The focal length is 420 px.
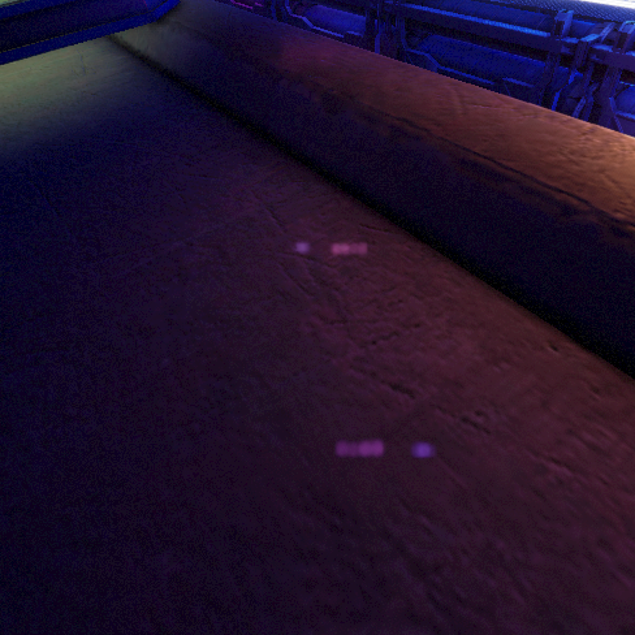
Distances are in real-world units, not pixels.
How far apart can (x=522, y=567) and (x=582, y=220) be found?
1.42 metres

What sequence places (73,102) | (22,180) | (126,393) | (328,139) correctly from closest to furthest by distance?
(126,393) → (328,139) → (22,180) → (73,102)

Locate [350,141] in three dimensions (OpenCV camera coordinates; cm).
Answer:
(23, -116, 278)

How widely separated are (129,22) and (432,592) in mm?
5740

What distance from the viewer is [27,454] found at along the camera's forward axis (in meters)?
1.83

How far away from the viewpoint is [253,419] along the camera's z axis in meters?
1.76

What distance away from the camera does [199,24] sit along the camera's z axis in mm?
4577

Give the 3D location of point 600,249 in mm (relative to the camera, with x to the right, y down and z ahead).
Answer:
(1216, -291, 1691)

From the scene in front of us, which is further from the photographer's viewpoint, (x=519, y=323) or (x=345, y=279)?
(x=345, y=279)

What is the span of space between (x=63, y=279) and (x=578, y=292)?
2.78m

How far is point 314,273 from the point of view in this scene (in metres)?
2.31

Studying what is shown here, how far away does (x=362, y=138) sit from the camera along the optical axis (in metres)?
2.71

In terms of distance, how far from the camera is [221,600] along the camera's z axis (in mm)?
1335

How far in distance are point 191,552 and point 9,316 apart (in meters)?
1.80

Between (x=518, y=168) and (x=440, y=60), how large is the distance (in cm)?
946

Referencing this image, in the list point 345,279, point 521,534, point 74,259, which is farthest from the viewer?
point 74,259

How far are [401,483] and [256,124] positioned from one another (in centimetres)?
313

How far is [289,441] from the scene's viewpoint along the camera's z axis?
167 cm

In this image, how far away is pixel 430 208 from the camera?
2322mm

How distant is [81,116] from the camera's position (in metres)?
4.34

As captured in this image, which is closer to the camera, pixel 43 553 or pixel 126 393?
pixel 43 553

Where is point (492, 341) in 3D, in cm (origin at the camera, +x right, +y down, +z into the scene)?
(80, 11, 182)

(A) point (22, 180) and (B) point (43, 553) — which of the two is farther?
(A) point (22, 180)
